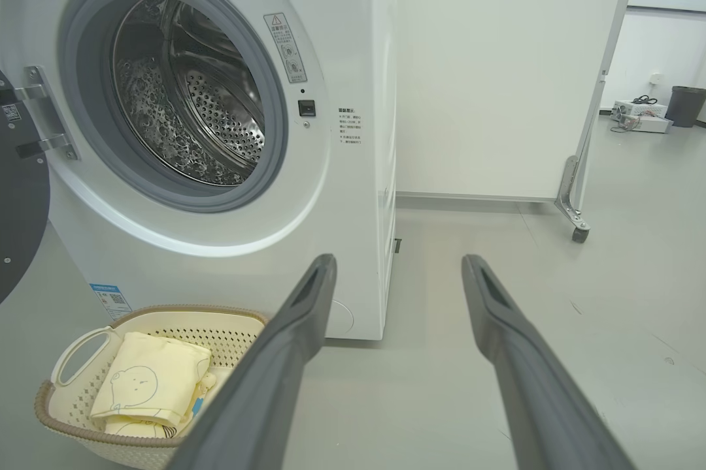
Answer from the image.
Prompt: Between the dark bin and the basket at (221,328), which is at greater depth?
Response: dark bin

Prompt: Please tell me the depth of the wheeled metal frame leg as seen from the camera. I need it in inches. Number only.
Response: 42.9

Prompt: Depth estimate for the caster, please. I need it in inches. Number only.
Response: 39.3

